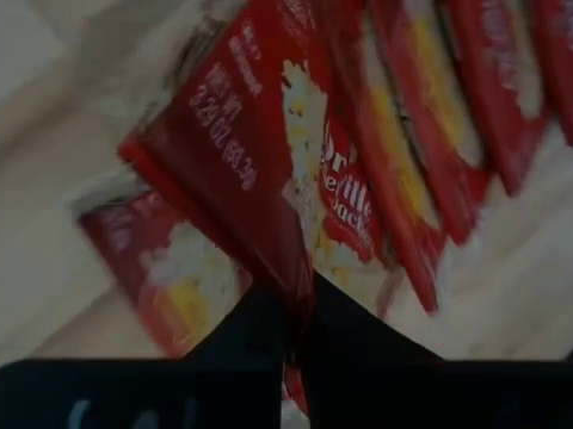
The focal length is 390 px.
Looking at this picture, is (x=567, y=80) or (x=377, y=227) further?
(x=567, y=80)

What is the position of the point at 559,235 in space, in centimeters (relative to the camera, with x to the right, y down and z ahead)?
(22.0, 1.7, 32.8)

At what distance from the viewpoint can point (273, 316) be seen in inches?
2.90

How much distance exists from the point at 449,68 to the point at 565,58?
0.102m

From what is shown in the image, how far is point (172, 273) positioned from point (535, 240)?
283 millimetres

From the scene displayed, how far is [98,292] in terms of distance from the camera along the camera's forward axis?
7.20 inches

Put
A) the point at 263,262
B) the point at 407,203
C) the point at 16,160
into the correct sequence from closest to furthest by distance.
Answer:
the point at 263,262, the point at 16,160, the point at 407,203

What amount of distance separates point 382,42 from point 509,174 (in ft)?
0.372

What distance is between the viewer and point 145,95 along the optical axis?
17.1 centimetres

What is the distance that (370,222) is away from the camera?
204mm

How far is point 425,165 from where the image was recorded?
0.197m

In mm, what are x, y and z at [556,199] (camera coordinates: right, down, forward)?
(209, -11, 315)

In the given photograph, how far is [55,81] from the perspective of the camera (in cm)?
15.5

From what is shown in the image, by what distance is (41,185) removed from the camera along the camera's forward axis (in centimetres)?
16.1

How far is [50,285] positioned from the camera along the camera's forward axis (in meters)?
0.173

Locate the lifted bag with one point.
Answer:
[241, 155]

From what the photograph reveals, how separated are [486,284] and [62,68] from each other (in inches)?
12.21

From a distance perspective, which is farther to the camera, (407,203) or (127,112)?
(407,203)
